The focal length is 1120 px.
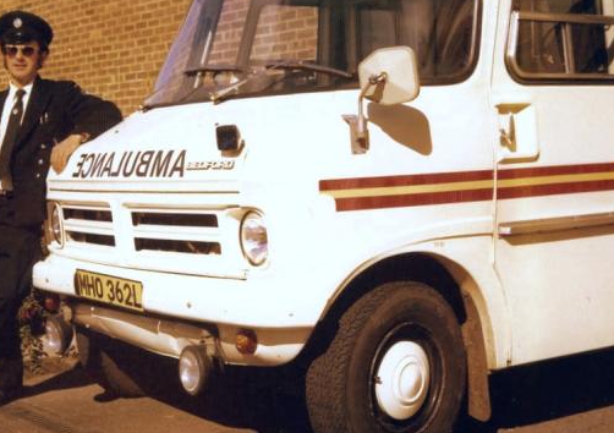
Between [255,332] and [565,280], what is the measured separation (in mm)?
1607

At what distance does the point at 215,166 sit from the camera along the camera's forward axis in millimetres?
4666

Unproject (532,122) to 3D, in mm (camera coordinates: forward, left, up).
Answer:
(5165, -1035, 429)

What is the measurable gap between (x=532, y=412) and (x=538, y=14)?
219 centimetres

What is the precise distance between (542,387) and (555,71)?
2157 millimetres

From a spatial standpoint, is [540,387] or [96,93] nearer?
[540,387]

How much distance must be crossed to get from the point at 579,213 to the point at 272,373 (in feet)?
6.47

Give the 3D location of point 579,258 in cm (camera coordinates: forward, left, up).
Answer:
(536, -130, -20)

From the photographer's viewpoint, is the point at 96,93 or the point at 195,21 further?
the point at 96,93

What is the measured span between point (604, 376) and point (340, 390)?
113 inches

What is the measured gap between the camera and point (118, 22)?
1191 centimetres

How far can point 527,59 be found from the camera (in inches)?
207

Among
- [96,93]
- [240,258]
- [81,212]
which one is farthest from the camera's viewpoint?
[96,93]

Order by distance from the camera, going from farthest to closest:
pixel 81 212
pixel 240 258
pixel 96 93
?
pixel 96 93 → pixel 81 212 → pixel 240 258

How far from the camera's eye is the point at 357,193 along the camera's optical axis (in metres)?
4.58

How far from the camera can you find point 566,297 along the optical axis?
5.32 metres

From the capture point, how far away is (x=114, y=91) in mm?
11979

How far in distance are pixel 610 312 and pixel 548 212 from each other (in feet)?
2.22

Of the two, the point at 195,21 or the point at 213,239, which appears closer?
the point at 213,239

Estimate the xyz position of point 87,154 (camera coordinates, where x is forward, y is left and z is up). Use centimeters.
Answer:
(563, 110, 31)

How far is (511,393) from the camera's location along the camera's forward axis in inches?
256

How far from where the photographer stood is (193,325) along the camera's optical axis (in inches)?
191

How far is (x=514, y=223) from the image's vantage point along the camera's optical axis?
5.10m
